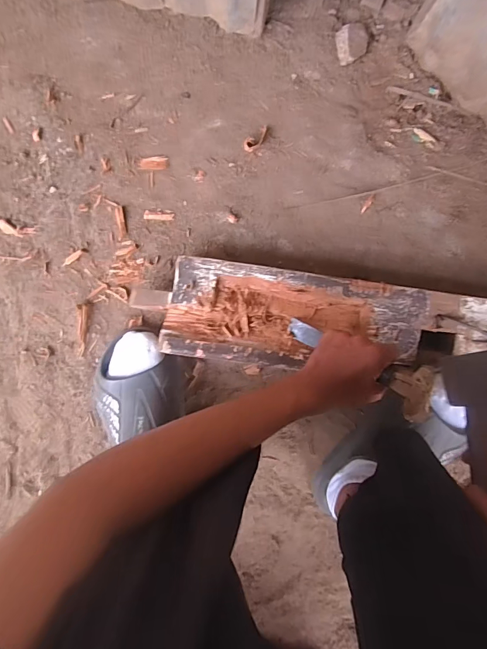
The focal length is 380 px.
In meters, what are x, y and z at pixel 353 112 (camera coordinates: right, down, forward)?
(0.170, -0.329, 0.559)

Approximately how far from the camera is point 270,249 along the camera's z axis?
1.882 ft

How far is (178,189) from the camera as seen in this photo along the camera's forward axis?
569 mm

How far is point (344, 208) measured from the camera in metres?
0.564

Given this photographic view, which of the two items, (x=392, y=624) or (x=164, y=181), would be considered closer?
(x=392, y=624)

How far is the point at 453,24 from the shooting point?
1.540ft

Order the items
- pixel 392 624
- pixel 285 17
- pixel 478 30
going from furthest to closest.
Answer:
pixel 285 17
pixel 478 30
pixel 392 624

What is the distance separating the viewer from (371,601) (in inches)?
14.94

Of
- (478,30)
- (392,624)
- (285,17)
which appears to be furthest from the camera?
(285,17)

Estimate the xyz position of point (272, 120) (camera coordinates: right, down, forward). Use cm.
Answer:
(4.4, -30.9, 55.4)

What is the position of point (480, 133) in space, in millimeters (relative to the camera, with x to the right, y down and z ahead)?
(385, -311, 580)

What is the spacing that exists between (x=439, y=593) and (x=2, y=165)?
28.59 inches

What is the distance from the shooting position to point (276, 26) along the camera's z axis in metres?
0.543

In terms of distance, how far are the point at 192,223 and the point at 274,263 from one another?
0.453ft

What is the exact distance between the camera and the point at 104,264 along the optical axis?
0.578m

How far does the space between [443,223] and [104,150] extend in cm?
52.6

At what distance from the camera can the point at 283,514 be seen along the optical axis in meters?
0.614

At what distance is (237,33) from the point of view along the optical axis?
0.542 m

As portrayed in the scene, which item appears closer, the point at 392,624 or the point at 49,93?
the point at 392,624

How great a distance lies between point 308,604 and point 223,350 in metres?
0.425

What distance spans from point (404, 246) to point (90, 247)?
476 millimetres

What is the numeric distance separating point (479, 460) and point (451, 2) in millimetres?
557
